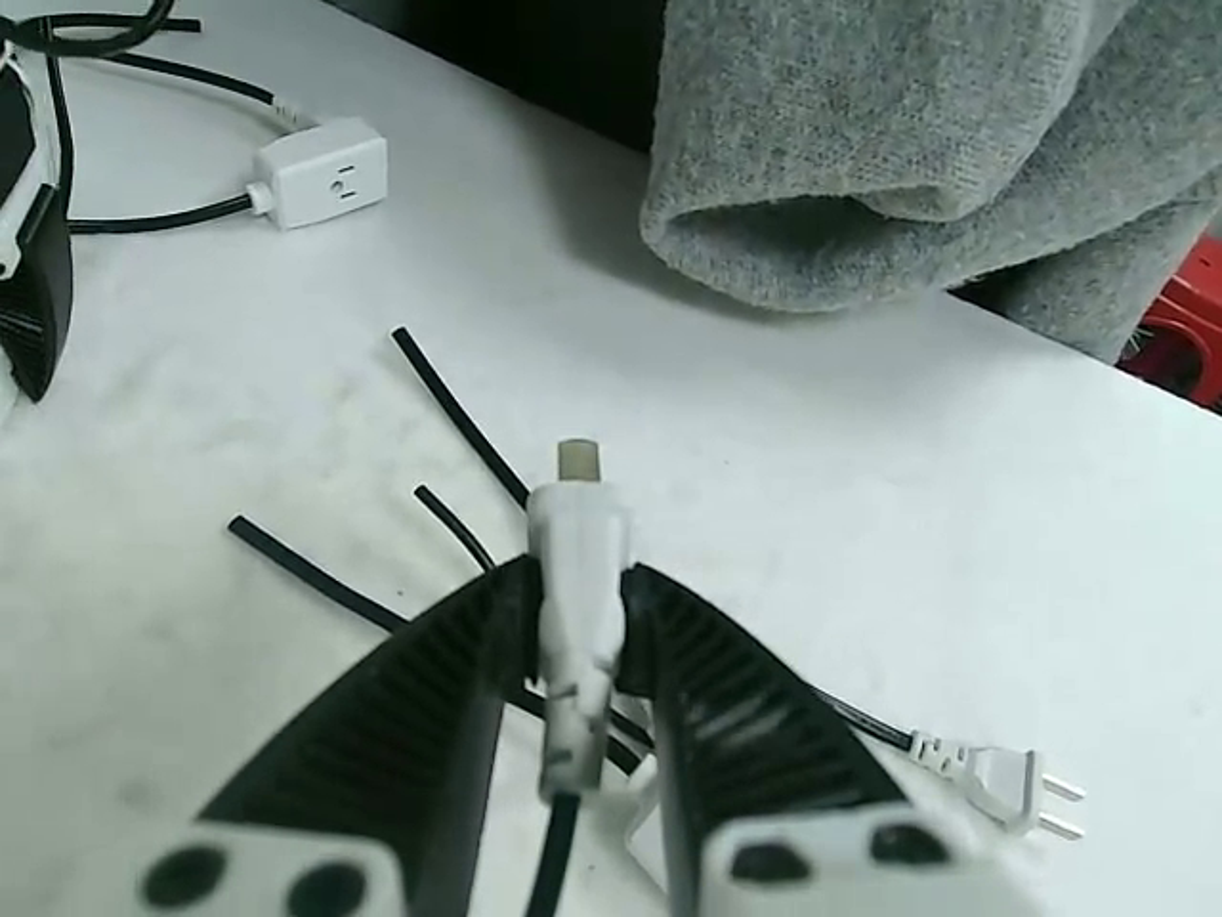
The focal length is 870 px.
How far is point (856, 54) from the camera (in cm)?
27.8
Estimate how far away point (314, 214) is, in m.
0.35
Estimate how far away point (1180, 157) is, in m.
0.29
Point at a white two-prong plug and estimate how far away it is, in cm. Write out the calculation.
Position in the image: (573, 526)
Edges: (538, 621), (620, 618)
Span in pixels = √((620 − 538)² + (621 − 618)²) = 82 px
Actual span ≈ 1.2 cm
Depth = focal length × actual span ÷ span in pixels = 870 × 1.2 ÷ 82 = 12.7 cm
